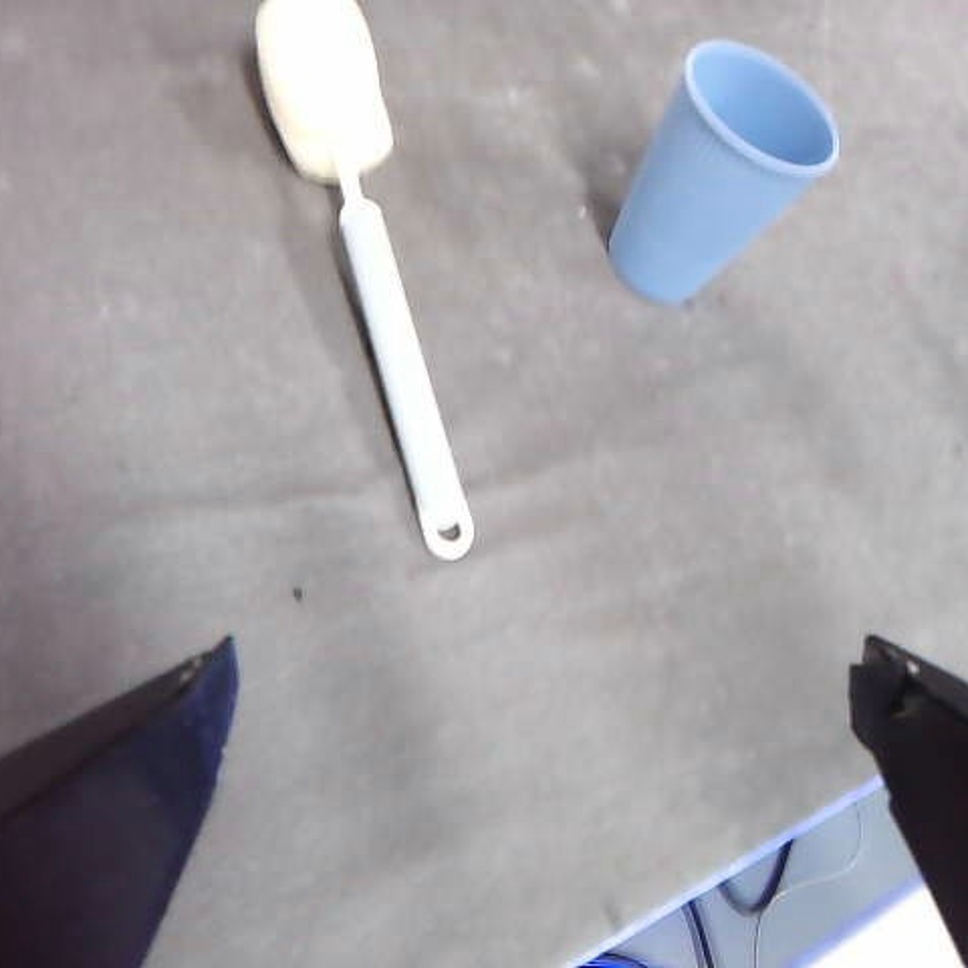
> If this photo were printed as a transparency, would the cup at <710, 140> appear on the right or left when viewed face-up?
right
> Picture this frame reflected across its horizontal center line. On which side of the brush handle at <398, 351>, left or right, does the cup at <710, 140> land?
right
